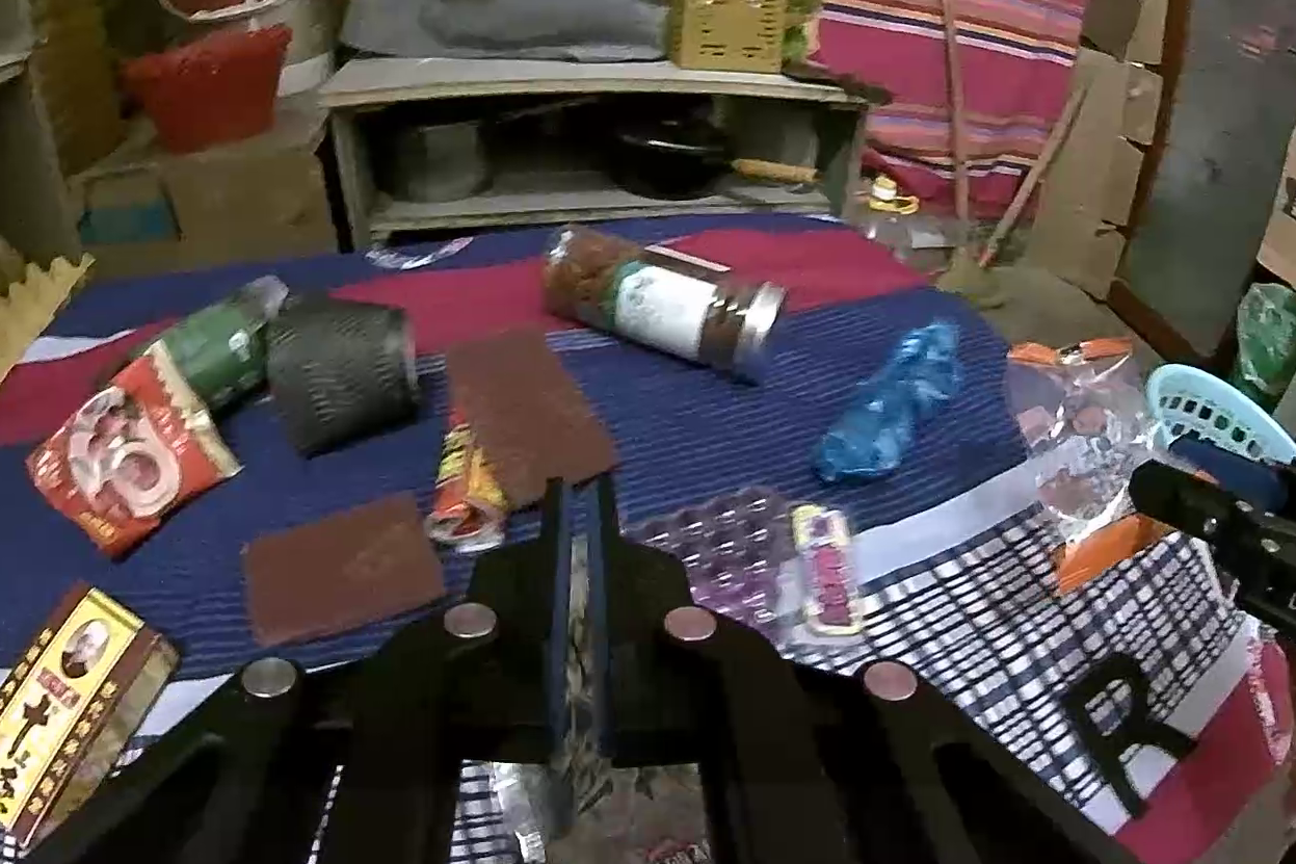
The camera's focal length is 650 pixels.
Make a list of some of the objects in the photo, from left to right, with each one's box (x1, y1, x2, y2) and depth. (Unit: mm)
1. red snack bag: [27, 343, 240, 558], 271 mm
2. green bottle: [157, 274, 288, 414], 318 mm
3. brown rectangular board: [242, 494, 443, 646], 237 mm
4. brown rectangular board: [447, 328, 617, 508], 278 mm
5. glass jar: [544, 227, 787, 382], 361 mm
6. clear plastic bag: [1006, 339, 1164, 593], 182 mm
7. brown rectangular board: [1026, 49, 1129, 291], 1482 mm

